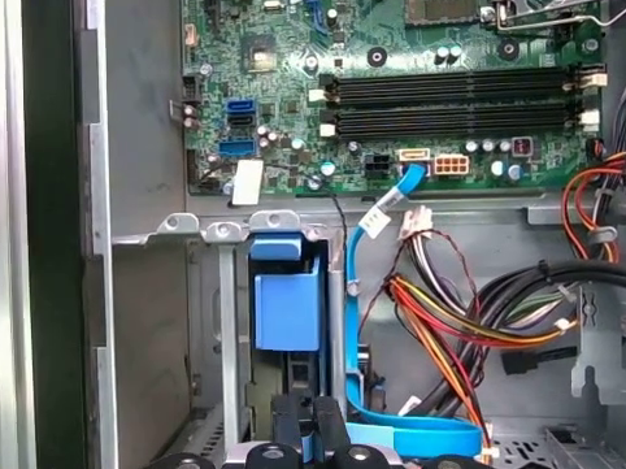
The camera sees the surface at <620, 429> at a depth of 0.30m.
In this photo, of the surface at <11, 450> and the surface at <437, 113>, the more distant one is the surface at <11, 450>.
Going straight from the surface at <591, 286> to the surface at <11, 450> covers 0.40m.
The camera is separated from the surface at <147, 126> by 0.27m.
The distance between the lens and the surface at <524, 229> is 0.32m.
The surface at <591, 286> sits 0.27m from the camera.
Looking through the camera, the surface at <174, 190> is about 0.31m away.
